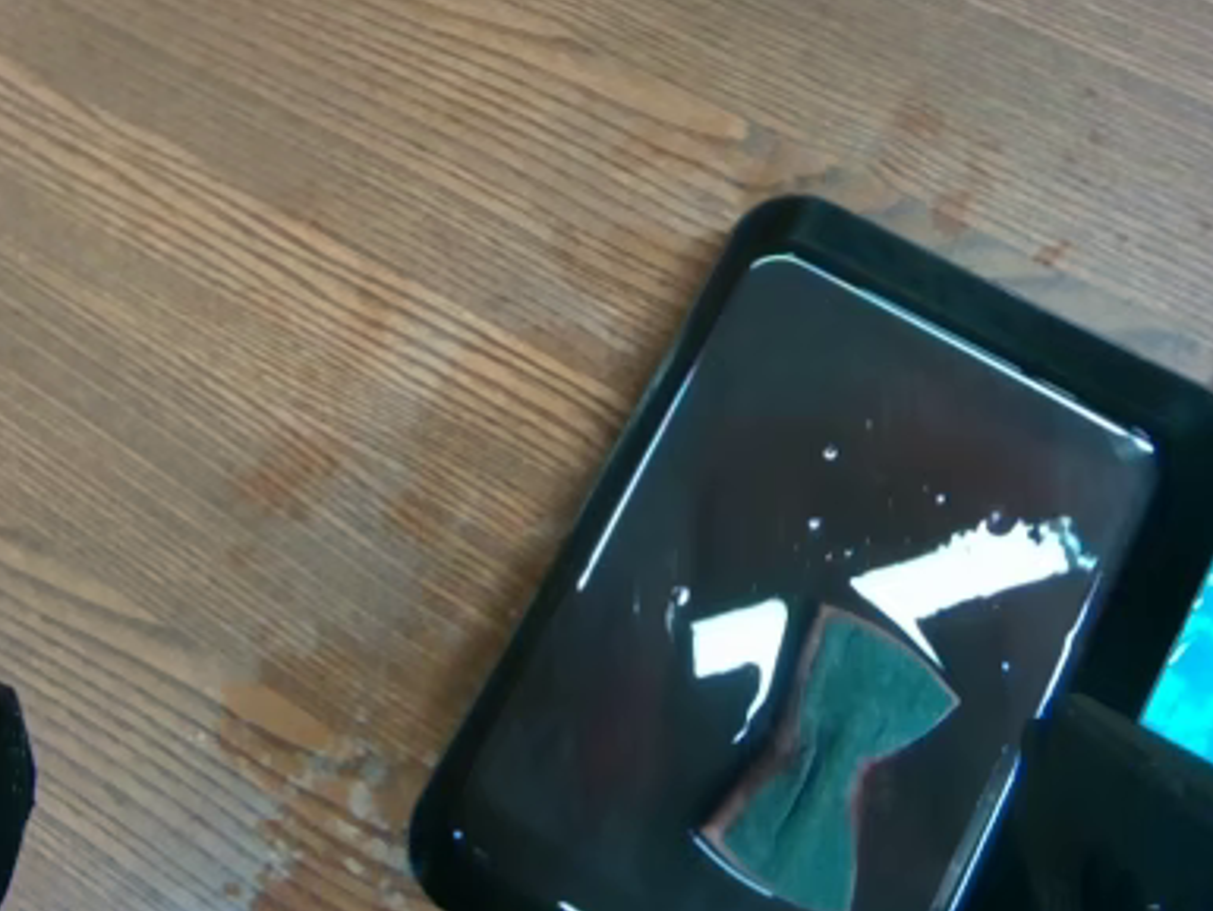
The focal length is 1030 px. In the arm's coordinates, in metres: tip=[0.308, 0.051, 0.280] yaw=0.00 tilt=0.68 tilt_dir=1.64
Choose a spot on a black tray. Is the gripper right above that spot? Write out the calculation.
Black tray: pixel (953, 578)
Going straight down, the gripper lands at: (563, 643)
Error right in the image ≈ 0.141 m
Error up in the image ≈ 0.024 m
Image right, in the arm's axes = (cos(yaw), sin(yaw)) = (cos(0.00), sin(0.00)) = (1.000, 0.000)
Image up, in the arm's axes = (-sin(yaw), cos(yaw)) = (0.000, 1.000)
Move = error right × image right + error up × image up = 0.141 × (1.000, 0.000) + 0.024 × (0.000, 1.000) = (0.141, 0.024) m
Target = tip + move = (0.308, 0.051) + (0.141, 0.024) = (0.449, 0.075) m
Length of the move = √(0.141² + 0.024²) = 0.143 m
Lined up (within 0.02 m)? 0.143 ≥ 0.02, so no
